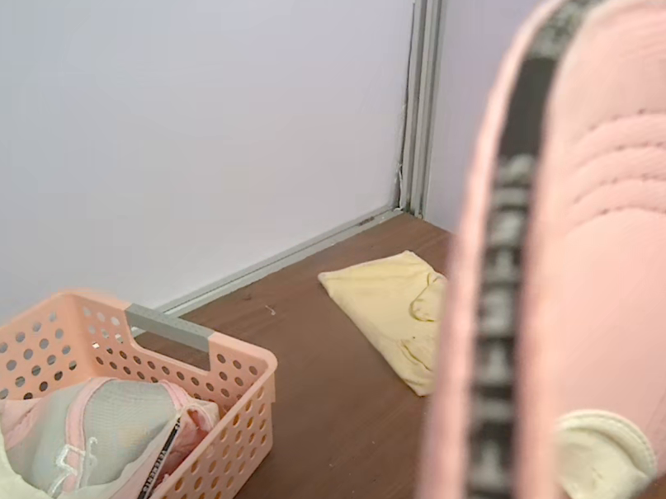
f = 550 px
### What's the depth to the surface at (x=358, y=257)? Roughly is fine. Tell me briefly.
From the viewpoint of this photo, the surface at (x=358, y=257) is 71 cm away.

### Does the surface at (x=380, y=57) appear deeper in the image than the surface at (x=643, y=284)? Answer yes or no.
Yes

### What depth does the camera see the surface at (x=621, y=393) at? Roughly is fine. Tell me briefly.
Looking through the camera, the surface at (x=621, y=393) is about 11 cm away.

